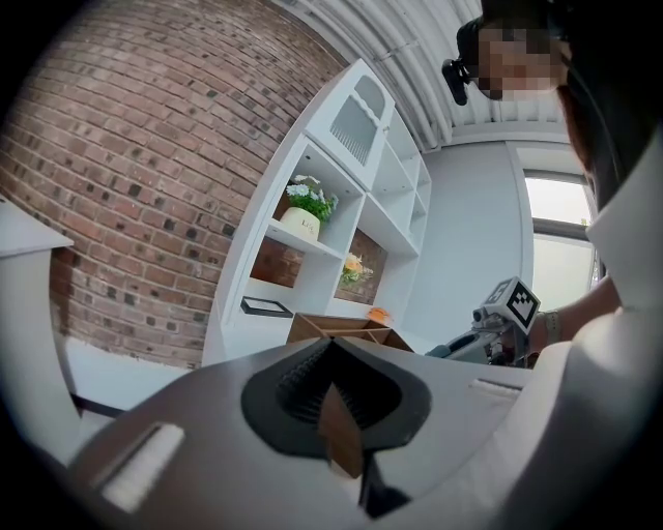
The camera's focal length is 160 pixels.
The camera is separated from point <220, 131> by 42 cm.
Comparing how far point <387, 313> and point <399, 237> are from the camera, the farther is point <387, 313>.
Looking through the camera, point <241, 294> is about 31 cm away.
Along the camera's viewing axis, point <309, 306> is 54 cm out.
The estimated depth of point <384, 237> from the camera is 92 cm.
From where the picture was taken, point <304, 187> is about 40 cm away.
